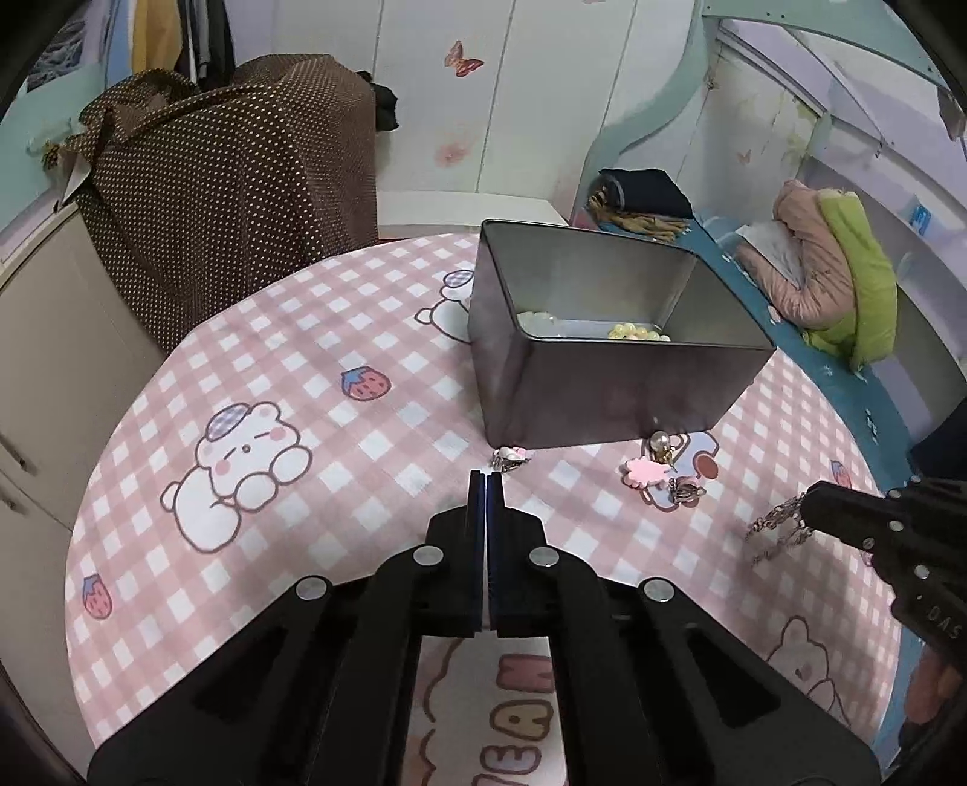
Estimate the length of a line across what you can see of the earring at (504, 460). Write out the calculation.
True span ≈ 1.7 cm
Endpoints: (491, 460), (529, 460)
Span in the image = 529 - 491 = 38 px
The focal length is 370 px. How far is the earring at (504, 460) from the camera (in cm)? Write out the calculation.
Distance = focal length * true span / span in the image = 370 * 1.7 / 38 = 16.6 cm
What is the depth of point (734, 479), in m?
0.172
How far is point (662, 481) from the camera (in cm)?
16.4
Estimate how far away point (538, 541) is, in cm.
8.5
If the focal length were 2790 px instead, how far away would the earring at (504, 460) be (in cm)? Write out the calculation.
Distance = focal length * true span / span in the image = 2790 * 1.7 / 38 = 124.8 cm
